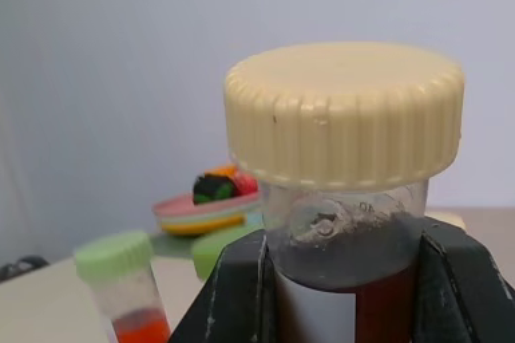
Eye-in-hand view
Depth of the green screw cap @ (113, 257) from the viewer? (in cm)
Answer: roughly 22.6 cm
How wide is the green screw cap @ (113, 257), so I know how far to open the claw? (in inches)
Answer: roughly 1.3 in
